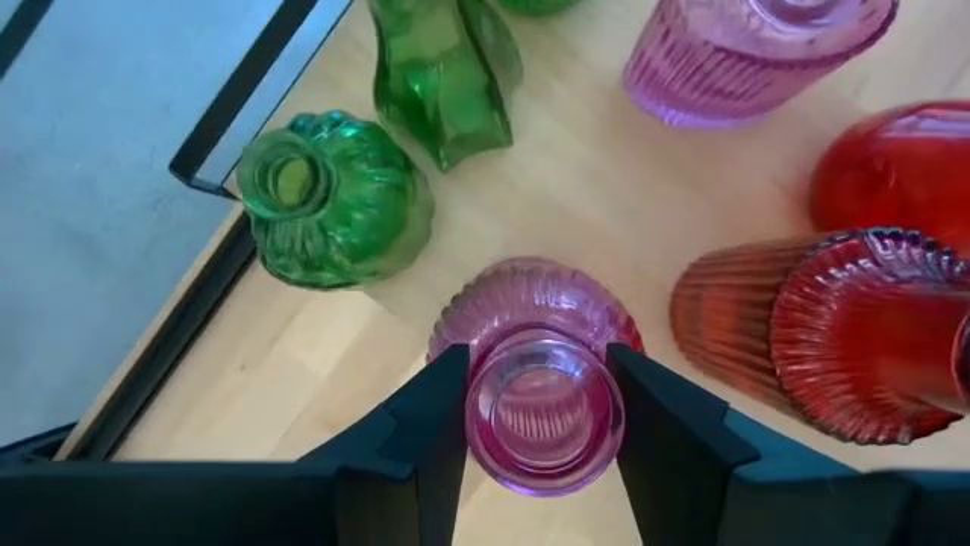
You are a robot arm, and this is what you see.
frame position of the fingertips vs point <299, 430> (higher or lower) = higher
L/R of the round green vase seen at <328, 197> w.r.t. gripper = left
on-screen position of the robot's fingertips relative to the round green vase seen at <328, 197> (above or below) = below
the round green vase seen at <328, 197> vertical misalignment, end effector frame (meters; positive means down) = -0.026
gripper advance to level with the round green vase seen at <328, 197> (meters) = 0.057
